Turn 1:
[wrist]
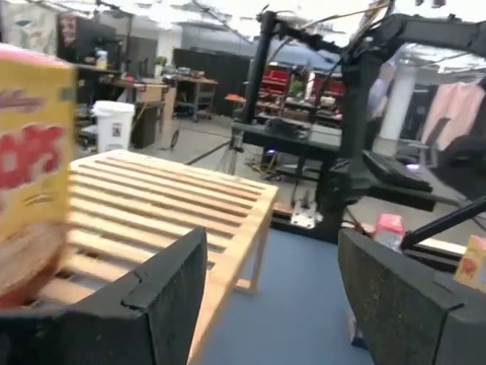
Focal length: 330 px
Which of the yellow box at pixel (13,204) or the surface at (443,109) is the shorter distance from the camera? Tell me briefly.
The yellow box at pixel (13,204) sits closer.

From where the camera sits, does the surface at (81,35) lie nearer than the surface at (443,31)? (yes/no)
No

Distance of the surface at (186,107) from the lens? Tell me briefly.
Somewhere near 5.87 meters.

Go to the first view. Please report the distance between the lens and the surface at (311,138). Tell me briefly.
1.17 meters or so.

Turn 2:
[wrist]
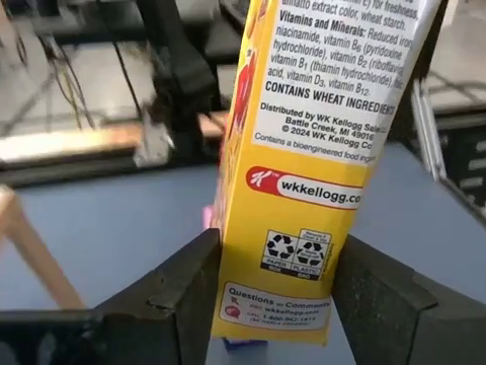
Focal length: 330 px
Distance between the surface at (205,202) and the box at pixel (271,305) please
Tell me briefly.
Straight line: 0.38 meters.

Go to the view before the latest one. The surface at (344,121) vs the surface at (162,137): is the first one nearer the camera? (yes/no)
Yes

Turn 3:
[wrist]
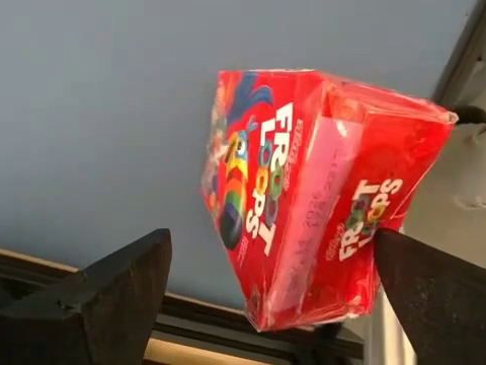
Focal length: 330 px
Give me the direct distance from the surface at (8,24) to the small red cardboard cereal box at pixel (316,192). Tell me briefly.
Around 0.18 meters.

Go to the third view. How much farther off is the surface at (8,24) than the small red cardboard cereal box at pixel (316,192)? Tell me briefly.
Roughly 0.08 meters farther from the camera.

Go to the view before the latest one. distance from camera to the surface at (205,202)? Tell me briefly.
0.47 meters or so.

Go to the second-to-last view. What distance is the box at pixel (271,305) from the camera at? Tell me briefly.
Somewhere near 0.10 meters.

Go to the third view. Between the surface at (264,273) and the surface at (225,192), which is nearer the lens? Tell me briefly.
The surface at (264,273), it seems.

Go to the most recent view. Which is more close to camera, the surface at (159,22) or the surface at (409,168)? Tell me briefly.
It's the surface at (409,168).

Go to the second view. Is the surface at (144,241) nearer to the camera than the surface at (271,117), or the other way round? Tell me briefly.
It looks like the surface at (271,117) is nearer.

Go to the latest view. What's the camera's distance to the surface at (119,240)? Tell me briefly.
0.20 meters, roughly.

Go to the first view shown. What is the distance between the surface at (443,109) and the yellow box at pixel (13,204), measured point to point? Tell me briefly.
That's roughly 5.69 meters.

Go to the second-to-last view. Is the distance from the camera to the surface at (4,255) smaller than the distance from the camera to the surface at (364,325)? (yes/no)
No

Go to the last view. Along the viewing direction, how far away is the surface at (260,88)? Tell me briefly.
Looks like 0.12 meters.

